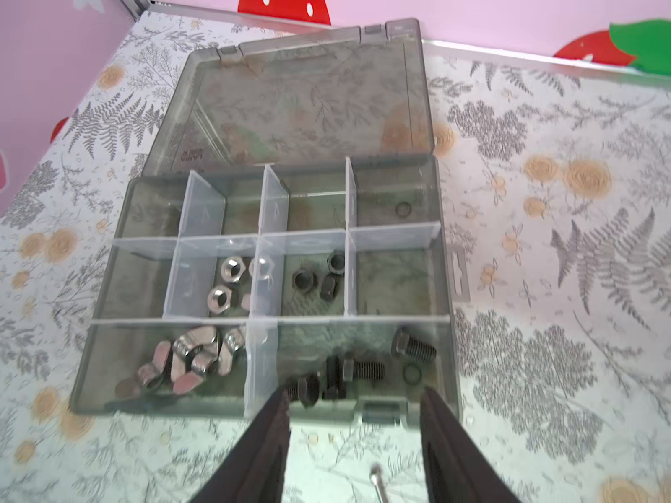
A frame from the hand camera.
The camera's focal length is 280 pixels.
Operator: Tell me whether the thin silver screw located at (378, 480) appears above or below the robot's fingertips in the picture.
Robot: In the picture, the thin silver screw located at (378, 480) is below the robot's fingertips.
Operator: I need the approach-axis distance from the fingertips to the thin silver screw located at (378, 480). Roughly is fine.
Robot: About 6 centimetres.
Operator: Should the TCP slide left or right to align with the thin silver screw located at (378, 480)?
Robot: Right, that's it.
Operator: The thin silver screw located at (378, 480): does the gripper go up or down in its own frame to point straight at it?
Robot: You'd move down.
